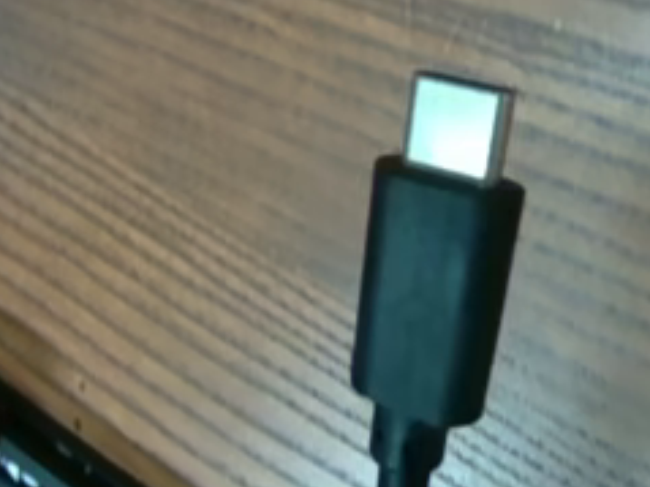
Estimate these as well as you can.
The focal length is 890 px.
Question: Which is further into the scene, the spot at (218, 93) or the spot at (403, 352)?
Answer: The spot at (218, 93).

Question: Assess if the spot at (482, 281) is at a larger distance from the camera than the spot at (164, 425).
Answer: No.

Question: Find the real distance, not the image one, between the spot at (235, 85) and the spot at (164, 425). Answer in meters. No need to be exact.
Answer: Around 0.10 metres.

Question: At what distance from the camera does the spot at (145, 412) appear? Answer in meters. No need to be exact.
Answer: Around 0.26 metres.

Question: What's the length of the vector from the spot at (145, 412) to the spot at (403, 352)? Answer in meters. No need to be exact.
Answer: Around 0.19 metres.

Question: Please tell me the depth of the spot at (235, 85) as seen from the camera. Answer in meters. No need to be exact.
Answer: Around 0.23 metres.

